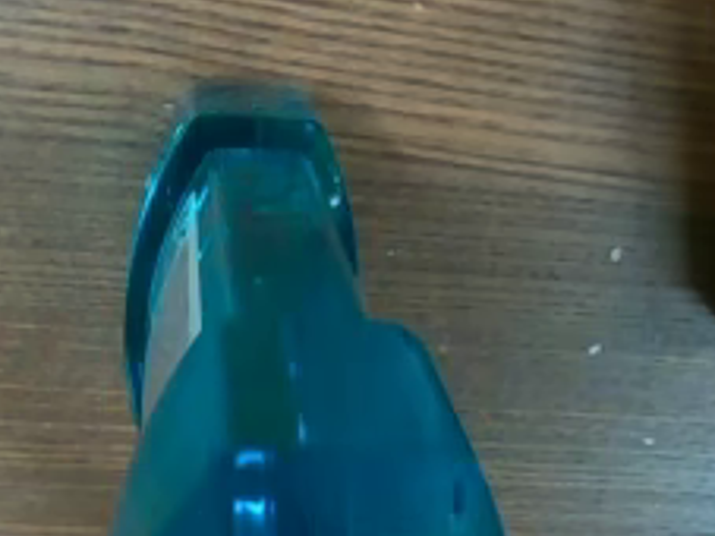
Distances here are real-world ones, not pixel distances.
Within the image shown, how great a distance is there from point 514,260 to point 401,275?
0.023 meters

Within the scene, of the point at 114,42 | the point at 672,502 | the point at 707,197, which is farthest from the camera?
the point at 672,502

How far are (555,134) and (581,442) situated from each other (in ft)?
0.239

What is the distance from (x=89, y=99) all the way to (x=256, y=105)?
1.28 inches

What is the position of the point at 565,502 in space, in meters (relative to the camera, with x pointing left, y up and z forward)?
(-0.047, -0.054, 0.241)

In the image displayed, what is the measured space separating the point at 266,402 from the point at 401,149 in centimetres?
12.3

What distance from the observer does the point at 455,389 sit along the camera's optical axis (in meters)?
0.224

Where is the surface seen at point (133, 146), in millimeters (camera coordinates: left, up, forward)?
(43, 23, 193)

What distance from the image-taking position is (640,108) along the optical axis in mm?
204

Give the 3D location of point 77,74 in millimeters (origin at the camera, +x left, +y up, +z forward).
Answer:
(52, 36, 186)

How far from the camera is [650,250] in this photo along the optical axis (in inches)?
8.55

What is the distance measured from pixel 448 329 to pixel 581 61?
0.197 ft

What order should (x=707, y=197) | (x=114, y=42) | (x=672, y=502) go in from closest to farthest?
(x=114, y=42)
(x=707, y=197)
(x=672, y=502)

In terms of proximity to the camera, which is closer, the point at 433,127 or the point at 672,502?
the point at 433,127

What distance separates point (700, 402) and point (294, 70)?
0.386 feet

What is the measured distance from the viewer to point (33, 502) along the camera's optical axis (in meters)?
0.222

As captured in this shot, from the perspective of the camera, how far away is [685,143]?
0.684ft

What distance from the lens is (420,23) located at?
0.191 metres

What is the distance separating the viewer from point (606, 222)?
8.40 inches

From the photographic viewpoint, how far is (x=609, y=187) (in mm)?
210

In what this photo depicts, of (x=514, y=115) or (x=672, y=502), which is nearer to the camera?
(x=514, y=115)

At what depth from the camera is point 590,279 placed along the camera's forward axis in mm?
218
